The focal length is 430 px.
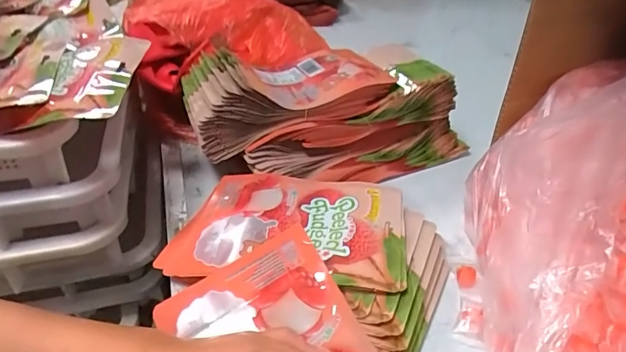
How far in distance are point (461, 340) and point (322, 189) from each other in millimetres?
213

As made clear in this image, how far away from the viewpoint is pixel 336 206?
0.47 metres

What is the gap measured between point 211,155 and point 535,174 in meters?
0.35

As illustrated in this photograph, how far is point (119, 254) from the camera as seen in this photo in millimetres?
511

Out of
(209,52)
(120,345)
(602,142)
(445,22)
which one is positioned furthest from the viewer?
(445,22)

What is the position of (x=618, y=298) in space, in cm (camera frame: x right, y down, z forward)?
(25.5, 10.2, 35.9)

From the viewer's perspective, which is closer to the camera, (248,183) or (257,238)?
(257,238)

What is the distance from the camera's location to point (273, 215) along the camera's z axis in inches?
18.18

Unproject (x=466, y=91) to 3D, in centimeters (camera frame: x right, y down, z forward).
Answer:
(43.3, -23.9, 121.2)

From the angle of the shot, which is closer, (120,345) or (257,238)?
(120,345)

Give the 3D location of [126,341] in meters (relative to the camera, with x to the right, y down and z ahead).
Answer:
(-0.144, 0.127, 0.330)

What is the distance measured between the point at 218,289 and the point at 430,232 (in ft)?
0.74

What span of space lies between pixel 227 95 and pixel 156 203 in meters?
0.18

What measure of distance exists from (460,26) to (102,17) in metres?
0.80

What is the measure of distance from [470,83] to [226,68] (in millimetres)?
864

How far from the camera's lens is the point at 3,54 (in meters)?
0.44

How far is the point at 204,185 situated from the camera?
55.9cm

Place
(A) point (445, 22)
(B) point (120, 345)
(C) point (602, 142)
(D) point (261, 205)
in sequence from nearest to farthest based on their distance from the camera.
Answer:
(B) point (120, 345)
(C) point (602, 142)
(D) point (261, 205)
(A) point (445, 22)

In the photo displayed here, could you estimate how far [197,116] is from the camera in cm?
50.8

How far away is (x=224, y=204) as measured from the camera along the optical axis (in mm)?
481

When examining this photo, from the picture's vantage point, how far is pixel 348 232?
434 mm

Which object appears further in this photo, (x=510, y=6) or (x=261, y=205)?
(x=510, y=6)

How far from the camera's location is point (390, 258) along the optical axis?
1.327 ft
